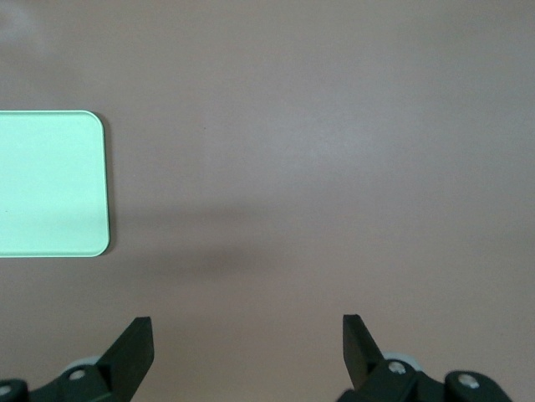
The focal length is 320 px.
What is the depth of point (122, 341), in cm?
12.5
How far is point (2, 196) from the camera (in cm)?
58.8
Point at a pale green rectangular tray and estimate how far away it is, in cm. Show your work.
Pixel: (53, 159)
Edge pixels: (54, 111), (54, 256)
Size in pixels = 256 - 111 = 145 px
Actual size ~ 26.6 cm
Depth = focal length * actual size / size in pixels = 320 * 26.6 / 145 = 58.7 cm
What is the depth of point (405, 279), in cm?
60.7
